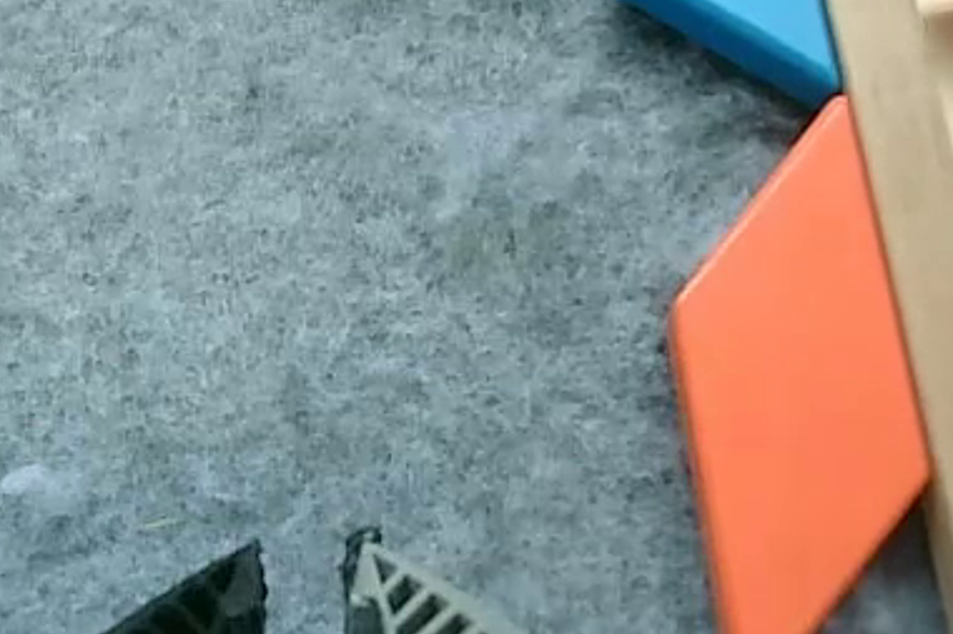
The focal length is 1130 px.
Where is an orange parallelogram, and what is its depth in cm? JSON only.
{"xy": [808, 452], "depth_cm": 13.1}
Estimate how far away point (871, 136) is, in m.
0.14
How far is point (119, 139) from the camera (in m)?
0.17
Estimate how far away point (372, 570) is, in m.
0.12
